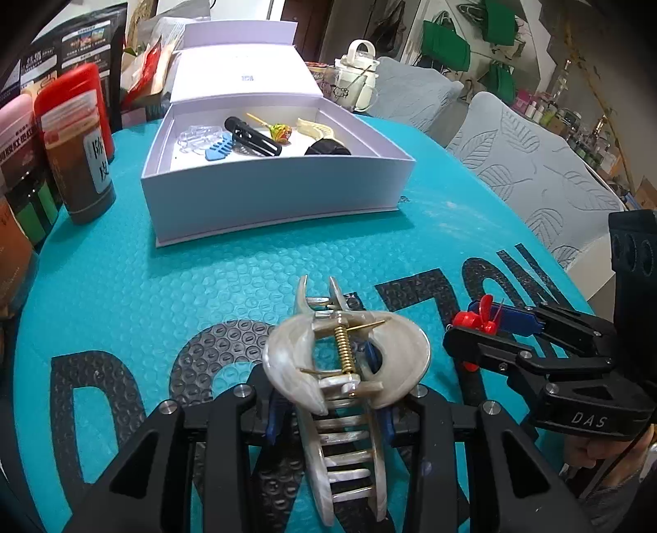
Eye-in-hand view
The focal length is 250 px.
Can you see whether point (283, 174) or point (373, 216) is farther from the camera?
point (373, 216)

Can you see whether point (505, 325) or point (469, 445) is farther from the camera?
point (505, 325)

Can you see whether point (451, 145) or point (259, 442) is farther from the camera?
point (451, 145)

Does point (263, 185) lie beyond 4 inches of the camera? Yes or no?
yes

